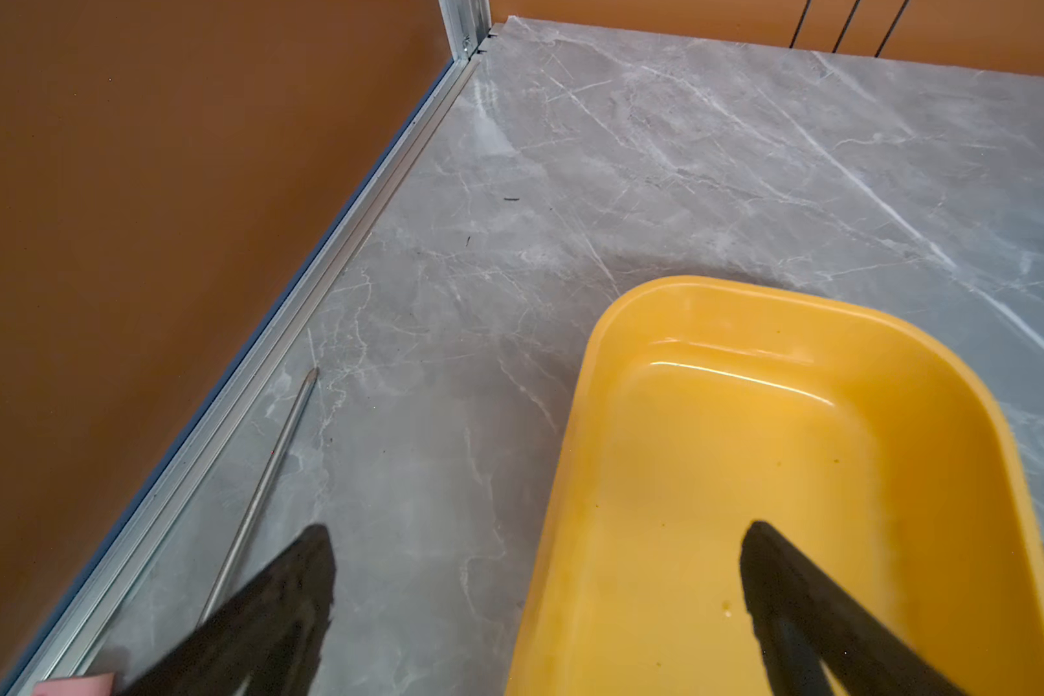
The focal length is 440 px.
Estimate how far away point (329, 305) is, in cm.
30.5
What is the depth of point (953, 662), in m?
0.169
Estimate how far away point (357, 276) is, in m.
0.314
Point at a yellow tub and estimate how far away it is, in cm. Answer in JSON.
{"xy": [785, 408], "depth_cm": 24.1}
